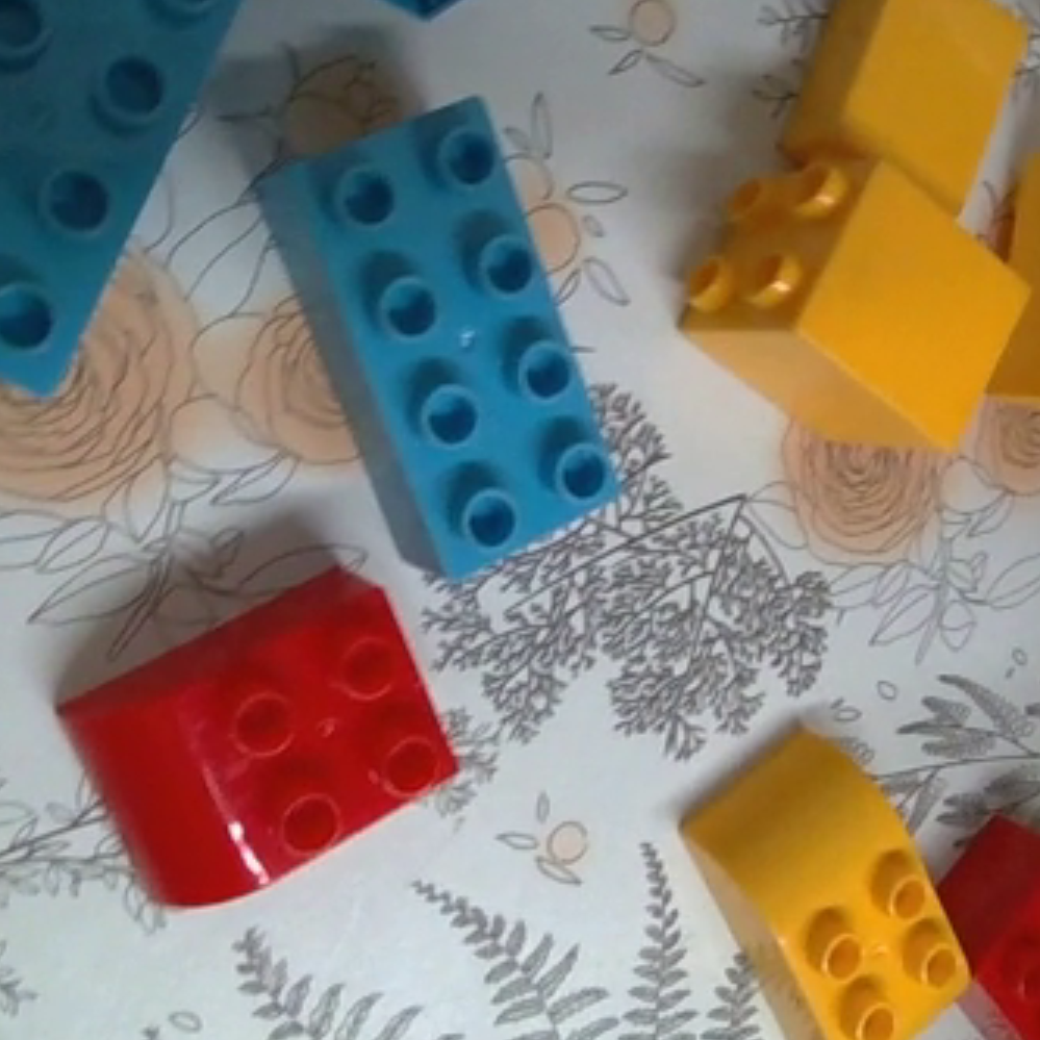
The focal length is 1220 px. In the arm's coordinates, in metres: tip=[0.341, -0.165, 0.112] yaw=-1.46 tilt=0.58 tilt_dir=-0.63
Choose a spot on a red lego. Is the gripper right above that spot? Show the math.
Red lego: pixel (273, 738)
Spot straight below the gripper: (226, 676)
Gap right in the picture ≈ 0.006 m
Gap up in the picture ≈ -0.009 m
Picture right, in the arm's axes = (cos(yaw), sin(yaw)) = (cos(-1.46), sin(-1.46)) = (0.111, -0.994)
Picture up, in the arm's axes = (-sin(yaw), cos(yaw)) = (0.994, 0.111)
Move = gap right · picture right + gap up · picture up = 0.006 · (0.111, -0.994) + (-0.009) · (0.994, 0.111) = (-0.008, -0.007) m
Goal = tip + move = (0.341, -0.165) + (-0.008, -0.007) = (0.333, -0.172) m
Length of the move = √((-0.008)² + (-0.007)²) = 0.011 m
Lined up (within 0.02 m)? 0.011 < 0.02, so yes
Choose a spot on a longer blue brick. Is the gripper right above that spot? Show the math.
Longer blue brick: pixel (57, 76)
Spot straight below the gripper: (226, 676)
Gap right in the picture ≈ -0.021 m
Gap up in the picture ≈ 0.078 m
Picture right, in the arm's axes = (cos(yaw), sin(yaw)) = (cos(-1.46), sin(-1.46)) = (0.111, -0.994)
Picture up, in the arm's axes = (-sin(yaw), cos(yaw)) = (0.994, 0.111)
Move = gap right · picture right + gap up · picture up = -0.021 · (0.111, -0.994) + 0.078 · (0.994, 0.111) = (0.075, 0.030) m
Goal = tip + move = (0.341, -0.165) + (0.075, 0.030) = (0.416, -0.135) m
Length of the move = √(0.075² + 0.030²) = 0.081 m
Lined up (within 0.02 m)? 0.081 ≥ 0.02, so no
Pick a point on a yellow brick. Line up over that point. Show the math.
Yellow brick: pixel (819, 885)
Spot straight below the gripper: (226, 676)
Gap right in the picture ≈ 0.102 m
Gap up in the picture ≈ -0.048 m
Picture right, in the arm's axes = (cos(yaw), sin(yaw)) = (cos(-1.46), sin(-1.46)) = (0.111, -0.994)
Picture up, in the arm's axes = (-sin(yaw), cos(yaw)) = (0.994, 0.111)
Move = gap right · picture right + gap up · picture up = 0.102 · (0.111, -0.994) + (-0.048) · (0.994, 0.111) = (-0.036, -0.107) m
Goal = tip + move = (0.341, -0.165) + (-0.036, -0.107) = (0.305, -0.272) m
Length of the move = √((-0.036)² + (-0.107)²) = 0.113 m
Lined up already (within 0.02 m)? 0.113 ≥ 0.02, so no
